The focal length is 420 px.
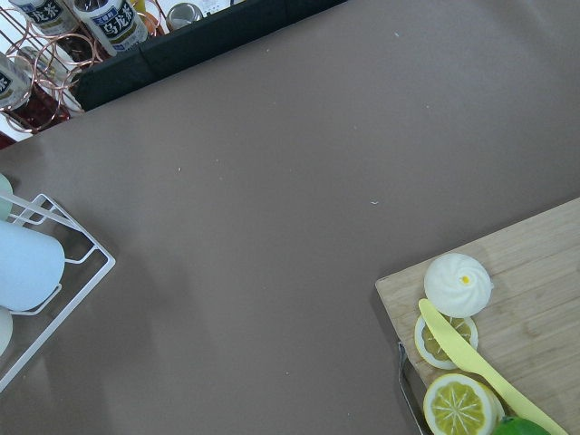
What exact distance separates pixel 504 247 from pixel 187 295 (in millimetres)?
331

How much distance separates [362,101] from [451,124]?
0.343 ft

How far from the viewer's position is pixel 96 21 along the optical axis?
1.613 feet

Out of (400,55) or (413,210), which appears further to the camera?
(400,55)

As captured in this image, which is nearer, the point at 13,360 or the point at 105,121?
the point at 13,360

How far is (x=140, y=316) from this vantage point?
45.7cm

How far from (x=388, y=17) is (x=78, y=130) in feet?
1.37

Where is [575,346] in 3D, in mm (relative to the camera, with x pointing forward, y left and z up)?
(383, -261, -116)

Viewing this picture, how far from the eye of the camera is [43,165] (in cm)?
53.0

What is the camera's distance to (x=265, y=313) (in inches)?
17.39

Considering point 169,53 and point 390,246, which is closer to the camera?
point 390,246

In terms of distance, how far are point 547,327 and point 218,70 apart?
464 mm

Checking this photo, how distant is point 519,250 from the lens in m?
0.41

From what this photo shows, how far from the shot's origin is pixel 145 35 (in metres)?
0.55

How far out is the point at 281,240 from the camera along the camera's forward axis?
0.46 meters

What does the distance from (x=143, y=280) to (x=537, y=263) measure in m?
0.41

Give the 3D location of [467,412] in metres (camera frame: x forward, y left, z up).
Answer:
(0.363, -0.153, -0.167)

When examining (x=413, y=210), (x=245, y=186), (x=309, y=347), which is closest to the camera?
(x=309, y=347)

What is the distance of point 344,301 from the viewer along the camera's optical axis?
1.427ft

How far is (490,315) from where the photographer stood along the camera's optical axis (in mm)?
400

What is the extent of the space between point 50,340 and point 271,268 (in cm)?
25.7

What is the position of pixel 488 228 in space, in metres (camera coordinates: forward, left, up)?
(0.438, -0.205, -0.009)

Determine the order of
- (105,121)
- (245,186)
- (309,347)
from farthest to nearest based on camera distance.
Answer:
(105,121)
(245,186)
(309,347)
